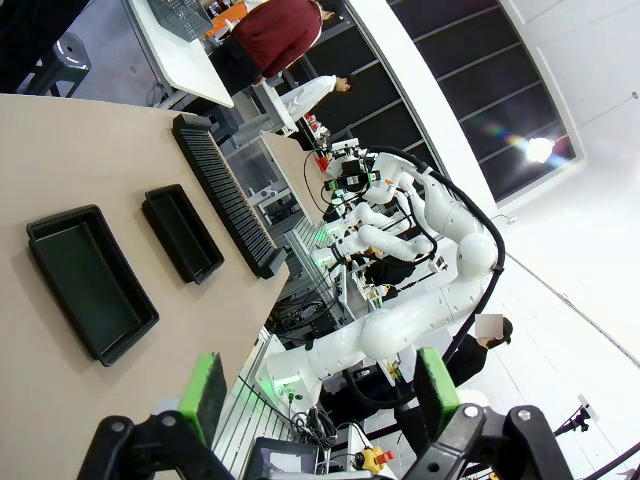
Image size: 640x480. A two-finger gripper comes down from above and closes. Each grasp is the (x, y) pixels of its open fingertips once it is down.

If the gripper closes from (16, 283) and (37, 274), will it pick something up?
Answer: No

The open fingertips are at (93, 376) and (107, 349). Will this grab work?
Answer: No

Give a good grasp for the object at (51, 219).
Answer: [[40, 303], [67, 288]]

